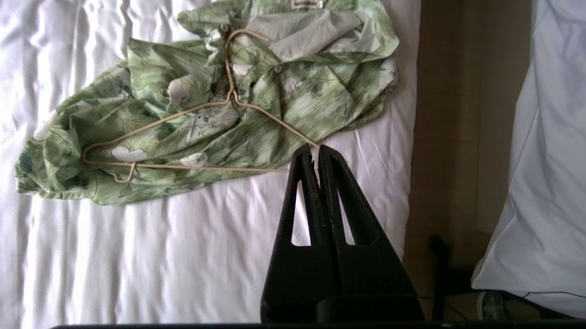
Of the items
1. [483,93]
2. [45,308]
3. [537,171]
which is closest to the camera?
[45,308]

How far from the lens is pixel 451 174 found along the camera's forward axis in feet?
4.186

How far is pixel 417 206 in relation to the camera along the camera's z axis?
4.093ft

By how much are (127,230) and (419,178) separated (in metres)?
1.123

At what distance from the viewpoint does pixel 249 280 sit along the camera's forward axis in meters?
0.489

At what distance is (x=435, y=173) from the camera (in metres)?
1.265

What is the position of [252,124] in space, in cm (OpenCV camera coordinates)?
(-6.5, -6.3, 45.0)

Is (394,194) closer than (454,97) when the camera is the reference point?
Yes

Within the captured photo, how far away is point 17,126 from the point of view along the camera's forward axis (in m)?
0.425

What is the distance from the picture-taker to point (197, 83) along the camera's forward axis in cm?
41.5

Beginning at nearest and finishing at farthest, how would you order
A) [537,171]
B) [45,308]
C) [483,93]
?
[45,308]
[537,171]
[483,93]

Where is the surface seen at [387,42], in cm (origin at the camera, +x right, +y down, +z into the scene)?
(15.3, -20.3, 48.2)

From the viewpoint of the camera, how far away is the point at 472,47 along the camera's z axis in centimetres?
129.7

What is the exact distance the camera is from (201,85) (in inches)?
16.50

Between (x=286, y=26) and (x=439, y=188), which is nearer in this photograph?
(x=286, y=26)

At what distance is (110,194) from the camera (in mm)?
432

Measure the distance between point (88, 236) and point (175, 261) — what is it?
133mm

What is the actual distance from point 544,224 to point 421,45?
2.778 feet

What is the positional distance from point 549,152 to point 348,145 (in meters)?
0.673

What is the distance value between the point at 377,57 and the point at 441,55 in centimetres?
101.4

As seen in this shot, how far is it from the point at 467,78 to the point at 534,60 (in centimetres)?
45.2

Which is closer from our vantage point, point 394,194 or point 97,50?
point 97,50

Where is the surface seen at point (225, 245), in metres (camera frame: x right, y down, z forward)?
(-0.113, 0.131, 0.482)
